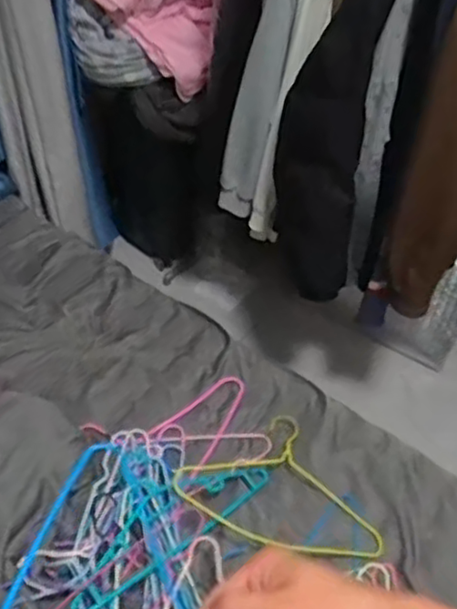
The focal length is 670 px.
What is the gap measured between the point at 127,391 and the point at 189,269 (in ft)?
3.05

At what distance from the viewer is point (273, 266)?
191.5 centimetres

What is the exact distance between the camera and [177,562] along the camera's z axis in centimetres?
107.7

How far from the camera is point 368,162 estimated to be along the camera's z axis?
1.35 m

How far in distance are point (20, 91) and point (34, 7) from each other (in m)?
0.21

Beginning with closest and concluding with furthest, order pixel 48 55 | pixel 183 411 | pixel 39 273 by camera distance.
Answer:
pixel 183 411 → pixel 39 273 → pixel 48 55

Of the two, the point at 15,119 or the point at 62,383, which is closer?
the point at 62,383

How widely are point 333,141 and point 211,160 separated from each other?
531mm

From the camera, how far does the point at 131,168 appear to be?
2.10m

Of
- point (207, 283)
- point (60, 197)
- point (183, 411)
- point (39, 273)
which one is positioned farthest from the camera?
point (207, 283)

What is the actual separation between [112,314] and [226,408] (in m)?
0.36

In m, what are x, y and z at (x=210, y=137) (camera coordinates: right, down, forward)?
(-0.047, -0.438, 1.723)

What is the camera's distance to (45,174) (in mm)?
1857

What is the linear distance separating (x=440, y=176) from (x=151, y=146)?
3.144 ft

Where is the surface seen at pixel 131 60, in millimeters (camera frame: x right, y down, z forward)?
(-254, -637, 1711)

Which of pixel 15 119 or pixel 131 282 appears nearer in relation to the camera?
pixel 131 282

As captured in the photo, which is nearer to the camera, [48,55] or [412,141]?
[412,141]

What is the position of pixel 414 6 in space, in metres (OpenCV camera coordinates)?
(0.342, -0.547, 1.173)

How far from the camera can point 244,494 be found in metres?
1.20

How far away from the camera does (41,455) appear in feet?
3.87

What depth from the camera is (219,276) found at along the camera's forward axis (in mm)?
2112

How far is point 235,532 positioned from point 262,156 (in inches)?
32.15

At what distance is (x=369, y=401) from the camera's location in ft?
6.71
